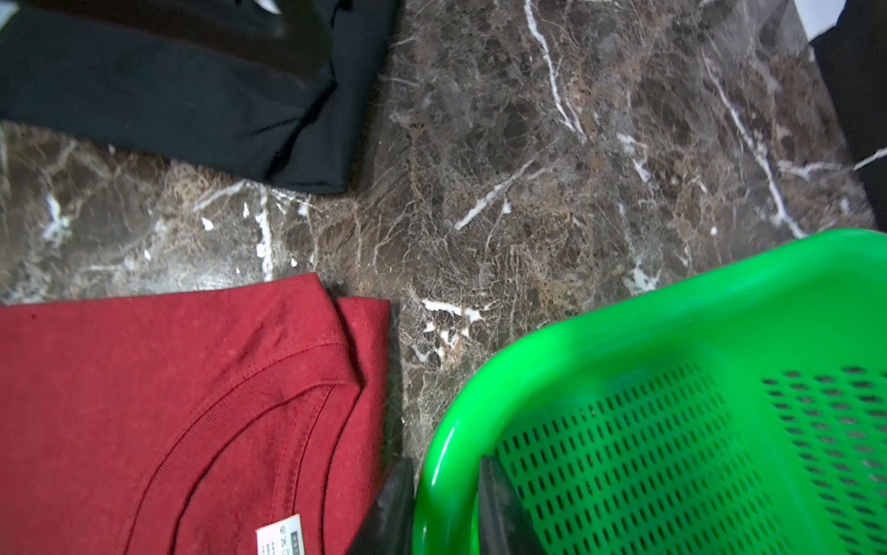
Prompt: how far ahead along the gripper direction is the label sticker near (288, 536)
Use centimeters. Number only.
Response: 1.7

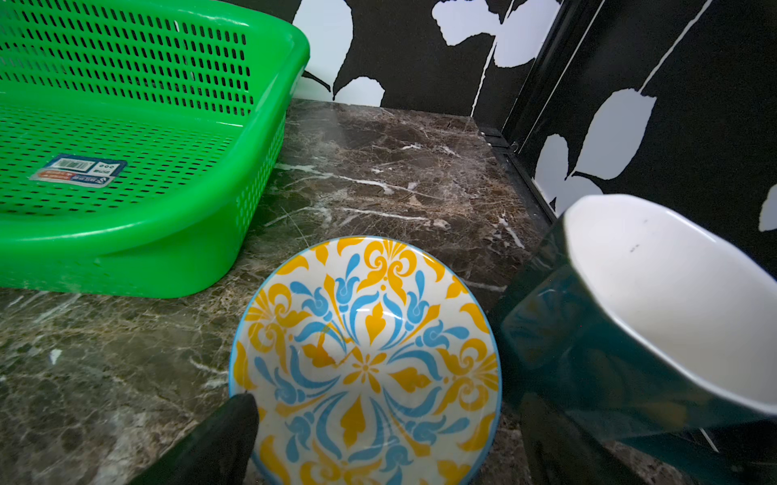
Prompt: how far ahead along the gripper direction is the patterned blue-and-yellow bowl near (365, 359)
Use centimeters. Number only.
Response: 5.8

